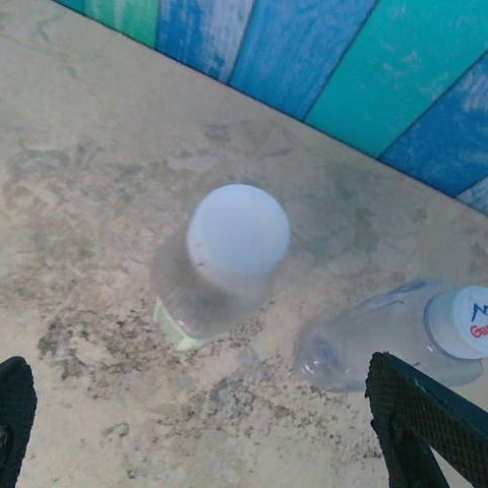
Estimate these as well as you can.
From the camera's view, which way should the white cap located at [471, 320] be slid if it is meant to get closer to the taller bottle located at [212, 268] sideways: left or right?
left
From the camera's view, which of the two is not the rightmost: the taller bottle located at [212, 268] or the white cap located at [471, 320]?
the taller bottle
